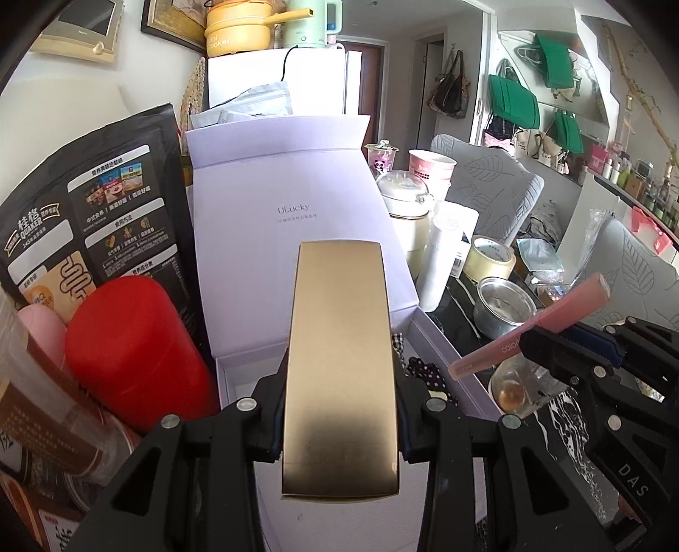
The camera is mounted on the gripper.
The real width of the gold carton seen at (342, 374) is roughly 3.4 cm.
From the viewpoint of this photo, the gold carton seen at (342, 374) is 8.0 cm away.
